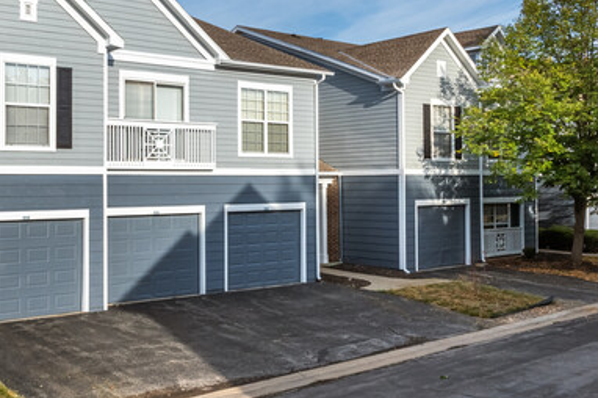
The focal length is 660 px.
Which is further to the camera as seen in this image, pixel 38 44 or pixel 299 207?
pixel 299 207

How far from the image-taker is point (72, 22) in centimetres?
1461

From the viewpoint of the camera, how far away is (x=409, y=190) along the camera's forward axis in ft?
75.4

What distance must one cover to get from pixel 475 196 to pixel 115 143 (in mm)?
14714

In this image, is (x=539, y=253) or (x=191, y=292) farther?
(x=539, y=253)

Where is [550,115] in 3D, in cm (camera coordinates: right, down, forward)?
(780, -264, 2126)

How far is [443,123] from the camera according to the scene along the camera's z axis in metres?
24.2

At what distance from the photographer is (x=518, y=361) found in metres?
12.7

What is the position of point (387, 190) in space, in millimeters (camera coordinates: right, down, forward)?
(3005, -318, 23120)

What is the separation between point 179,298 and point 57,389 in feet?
23.3

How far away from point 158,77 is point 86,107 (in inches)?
105

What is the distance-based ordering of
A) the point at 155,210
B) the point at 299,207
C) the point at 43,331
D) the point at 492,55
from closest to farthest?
the point at 43,331, the point at 155,210, the point at 299,207, the point at 492,55

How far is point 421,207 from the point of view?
2364cm

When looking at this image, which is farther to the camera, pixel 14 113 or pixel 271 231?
pixel 271 231

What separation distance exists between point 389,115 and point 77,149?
11.6 meters

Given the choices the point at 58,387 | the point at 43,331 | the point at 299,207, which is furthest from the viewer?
the point at 299,207

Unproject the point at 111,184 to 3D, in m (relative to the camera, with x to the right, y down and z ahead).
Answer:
(-4.60, -0.36, 16.06)

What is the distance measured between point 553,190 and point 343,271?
45.6 feet

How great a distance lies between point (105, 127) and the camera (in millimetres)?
15335

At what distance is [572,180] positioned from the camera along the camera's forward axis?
2223 cm

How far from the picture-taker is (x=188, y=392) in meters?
10.4

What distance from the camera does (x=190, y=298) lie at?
1734 cm

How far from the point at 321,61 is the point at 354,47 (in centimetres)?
353
